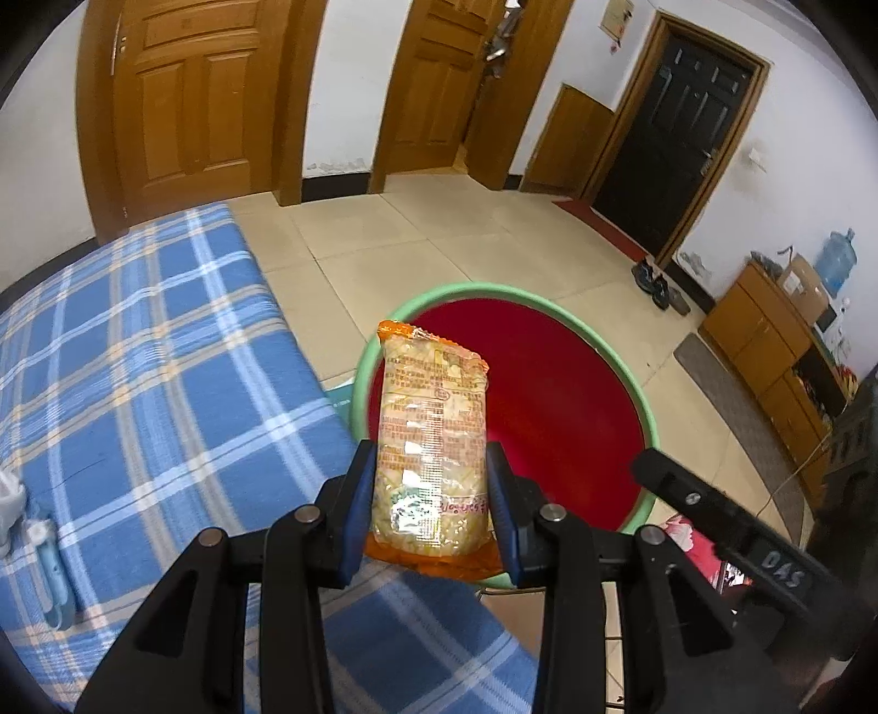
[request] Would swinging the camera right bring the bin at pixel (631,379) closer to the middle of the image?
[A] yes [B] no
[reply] [A] yes
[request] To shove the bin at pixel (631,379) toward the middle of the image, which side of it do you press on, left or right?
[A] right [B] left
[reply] [A] right
